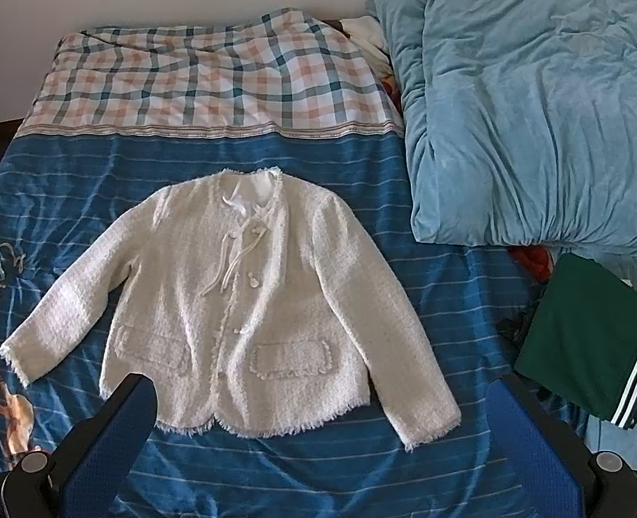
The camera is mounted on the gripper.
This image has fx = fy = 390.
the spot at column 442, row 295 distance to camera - 30.8 in
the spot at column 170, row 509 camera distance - 20.9 in
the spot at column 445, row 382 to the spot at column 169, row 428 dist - 20.3 in
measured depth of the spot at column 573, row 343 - 25.5 in
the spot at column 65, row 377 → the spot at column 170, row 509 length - 12.7 in
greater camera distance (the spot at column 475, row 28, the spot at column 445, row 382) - the spot at column 475, row 28
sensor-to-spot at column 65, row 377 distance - 24.4 in
